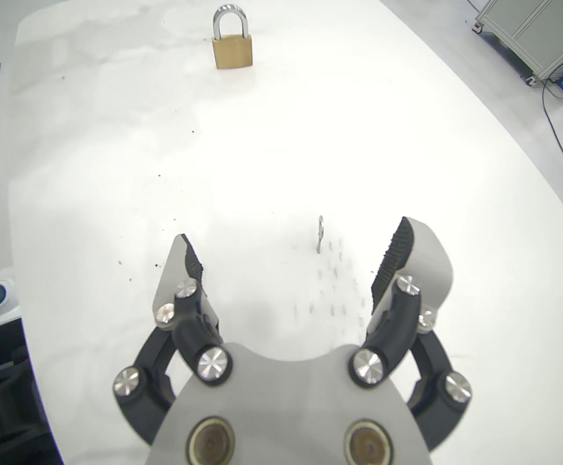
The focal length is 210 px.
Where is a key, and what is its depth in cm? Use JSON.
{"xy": [319, 233], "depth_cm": 18.4}
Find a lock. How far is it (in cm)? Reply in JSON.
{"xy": [233, 49], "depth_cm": 23.7}
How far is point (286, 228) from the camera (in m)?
0.19
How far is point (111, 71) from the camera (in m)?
0.24
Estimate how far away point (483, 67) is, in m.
1.64
